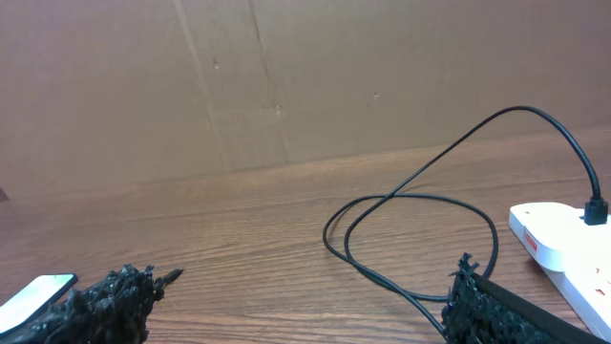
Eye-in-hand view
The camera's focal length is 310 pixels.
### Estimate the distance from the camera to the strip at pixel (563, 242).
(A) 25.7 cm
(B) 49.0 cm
(A)

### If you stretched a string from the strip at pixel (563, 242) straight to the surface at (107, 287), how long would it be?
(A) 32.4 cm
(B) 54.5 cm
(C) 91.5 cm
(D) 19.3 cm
(A)

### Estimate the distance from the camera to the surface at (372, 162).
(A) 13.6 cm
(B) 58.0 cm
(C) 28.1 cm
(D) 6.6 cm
(B)

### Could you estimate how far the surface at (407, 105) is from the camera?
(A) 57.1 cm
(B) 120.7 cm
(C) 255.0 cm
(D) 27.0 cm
(A)

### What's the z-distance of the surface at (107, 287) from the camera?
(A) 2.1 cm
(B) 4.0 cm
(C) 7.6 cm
(C)

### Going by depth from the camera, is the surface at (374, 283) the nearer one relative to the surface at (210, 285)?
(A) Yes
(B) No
(A)

